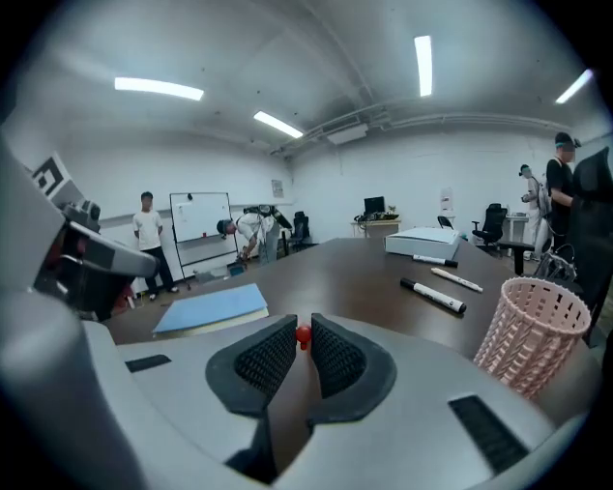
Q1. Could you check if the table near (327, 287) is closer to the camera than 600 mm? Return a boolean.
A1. True

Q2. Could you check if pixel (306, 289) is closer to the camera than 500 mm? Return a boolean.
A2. True

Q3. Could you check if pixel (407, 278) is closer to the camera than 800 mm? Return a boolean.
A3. True

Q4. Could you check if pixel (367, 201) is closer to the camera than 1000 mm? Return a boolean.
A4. False

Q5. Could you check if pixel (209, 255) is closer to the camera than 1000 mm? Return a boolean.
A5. False

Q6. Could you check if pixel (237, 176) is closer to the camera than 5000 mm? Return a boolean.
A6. True

